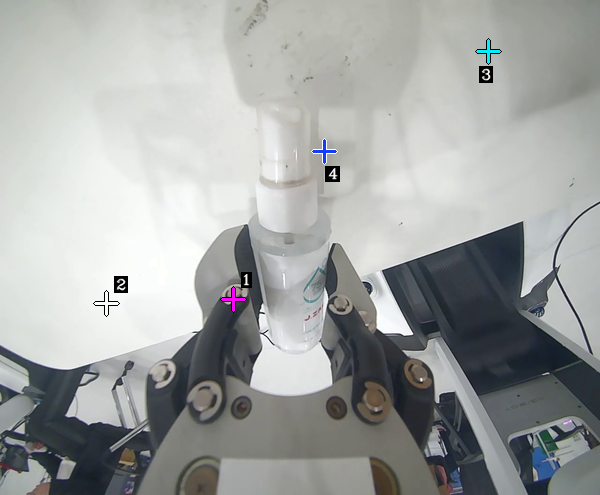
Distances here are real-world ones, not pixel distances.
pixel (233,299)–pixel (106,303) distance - 16.1 centimetres
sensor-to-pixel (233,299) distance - 9.1 centimetres
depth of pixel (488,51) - 8.0 centimetres
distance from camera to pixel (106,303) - 18.0 centimetres
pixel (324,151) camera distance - 10.7 centimetres
